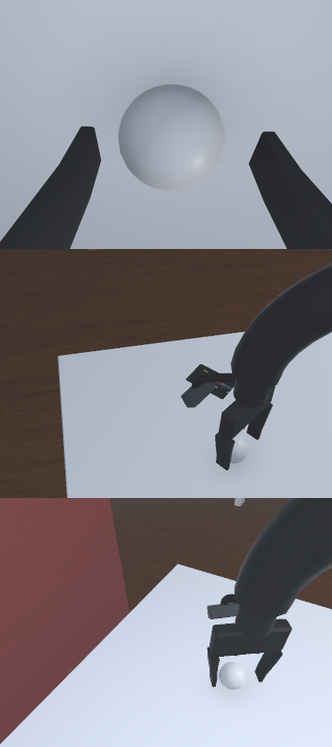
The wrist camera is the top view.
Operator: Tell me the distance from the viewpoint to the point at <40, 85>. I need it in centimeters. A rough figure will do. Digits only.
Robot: 11
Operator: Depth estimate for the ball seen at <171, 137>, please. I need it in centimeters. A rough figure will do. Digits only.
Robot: 8
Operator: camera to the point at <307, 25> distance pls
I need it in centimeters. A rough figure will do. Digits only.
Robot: 10
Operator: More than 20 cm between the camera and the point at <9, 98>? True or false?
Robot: false
